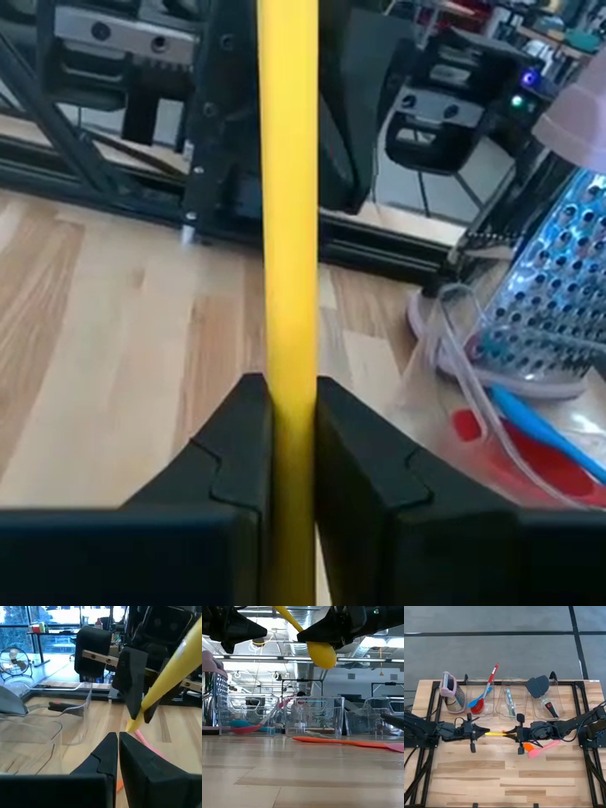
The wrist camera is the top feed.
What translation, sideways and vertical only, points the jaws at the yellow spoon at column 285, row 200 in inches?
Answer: Left: 0.1 inches, then up: 1.6 inches
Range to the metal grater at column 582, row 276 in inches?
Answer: 15.6 inches
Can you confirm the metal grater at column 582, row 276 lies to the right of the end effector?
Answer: Yes
